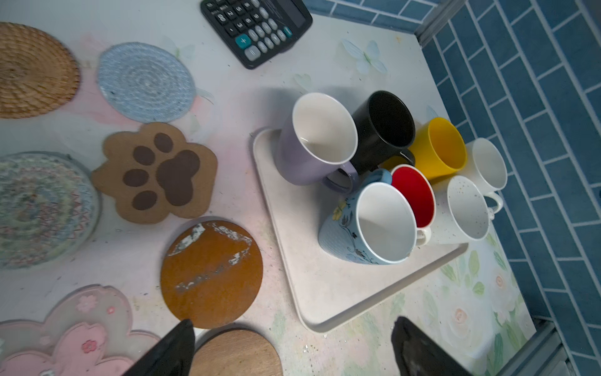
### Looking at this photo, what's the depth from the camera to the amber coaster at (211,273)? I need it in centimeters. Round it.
Around 24 centimeters.

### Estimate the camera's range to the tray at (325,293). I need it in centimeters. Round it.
Approximately 29 centimeters.

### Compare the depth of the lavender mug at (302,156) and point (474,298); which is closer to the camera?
Closer: the lavender mug at (302,156)

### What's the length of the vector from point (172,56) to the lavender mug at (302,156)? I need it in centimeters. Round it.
I get 23 centimeters.

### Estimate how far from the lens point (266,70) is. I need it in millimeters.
Close to 345 millimeters.

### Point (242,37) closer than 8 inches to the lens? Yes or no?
no

